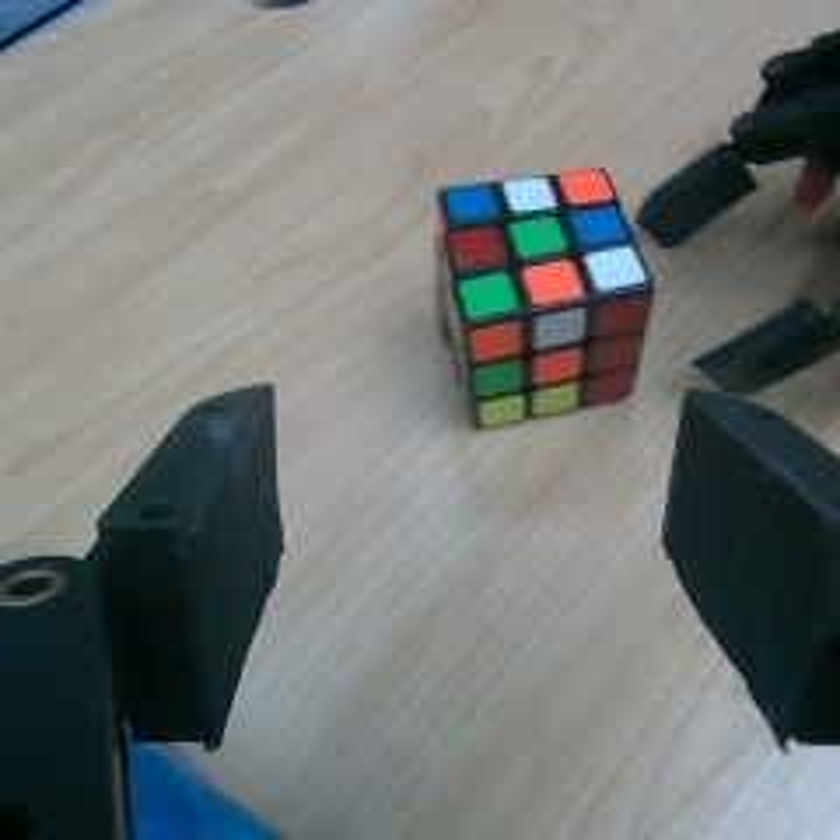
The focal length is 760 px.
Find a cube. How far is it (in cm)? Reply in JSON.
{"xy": [547, 281], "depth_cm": 21.8}
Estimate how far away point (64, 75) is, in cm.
40.4
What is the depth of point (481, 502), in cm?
24.5
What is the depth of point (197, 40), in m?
0.411
